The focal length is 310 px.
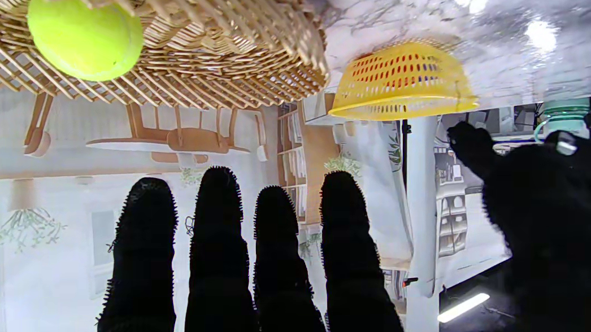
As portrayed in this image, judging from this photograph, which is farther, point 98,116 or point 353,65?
point 98,116

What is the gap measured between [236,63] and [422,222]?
2097 millimetres

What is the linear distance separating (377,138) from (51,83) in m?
1.124

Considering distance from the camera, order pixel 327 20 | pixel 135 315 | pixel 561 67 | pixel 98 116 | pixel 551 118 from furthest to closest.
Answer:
pixel 551 118, pixel 98 116, pixel 561 67, pixel 327 20, pixel 135 315

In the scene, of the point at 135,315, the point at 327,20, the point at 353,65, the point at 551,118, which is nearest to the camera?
the point at 135,315

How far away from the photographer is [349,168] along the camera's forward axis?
1.169 meters

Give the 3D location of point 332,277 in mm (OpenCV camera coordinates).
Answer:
(13, 39, 109)

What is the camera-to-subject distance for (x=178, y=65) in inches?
13.20

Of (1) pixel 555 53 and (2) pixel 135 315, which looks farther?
(1) pixel 555 53

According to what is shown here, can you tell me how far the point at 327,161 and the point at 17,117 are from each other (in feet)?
2.791

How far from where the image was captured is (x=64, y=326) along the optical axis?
501 mm

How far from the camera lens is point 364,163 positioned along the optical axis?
119.2 centimetres

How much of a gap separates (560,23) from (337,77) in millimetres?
275

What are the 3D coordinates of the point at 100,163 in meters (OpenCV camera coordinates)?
(-0.365, -0.005, 0.567)

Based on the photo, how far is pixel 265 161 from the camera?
0.947 m

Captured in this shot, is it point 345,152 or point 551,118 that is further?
point 345,152

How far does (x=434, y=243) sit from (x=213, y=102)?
2288mm

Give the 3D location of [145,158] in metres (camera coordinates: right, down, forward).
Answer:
(-0.308, -0.015, 0.626)

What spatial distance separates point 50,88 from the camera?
0.281m

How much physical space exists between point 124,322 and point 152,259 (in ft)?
0.061

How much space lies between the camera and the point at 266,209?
0.401 feet

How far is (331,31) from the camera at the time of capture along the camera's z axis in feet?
1.058

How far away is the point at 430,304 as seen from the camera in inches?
85.75
